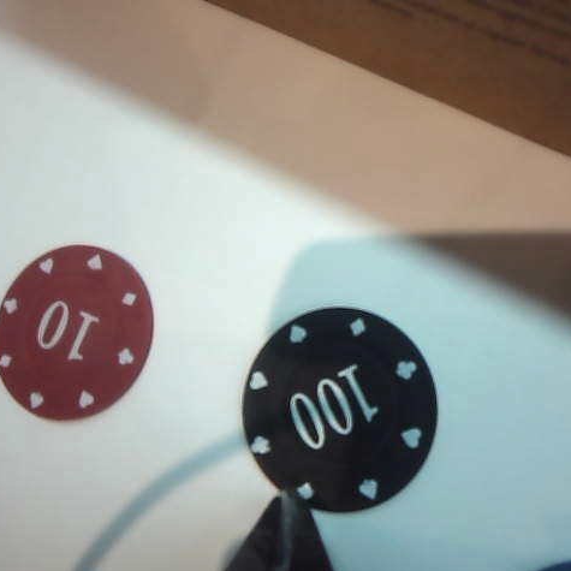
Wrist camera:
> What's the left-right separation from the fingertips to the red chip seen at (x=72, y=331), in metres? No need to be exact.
Roughly 0.05 metres left.
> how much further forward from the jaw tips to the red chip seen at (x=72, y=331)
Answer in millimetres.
It's 35 millimetres.
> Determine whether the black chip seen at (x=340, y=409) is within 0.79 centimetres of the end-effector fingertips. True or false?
false
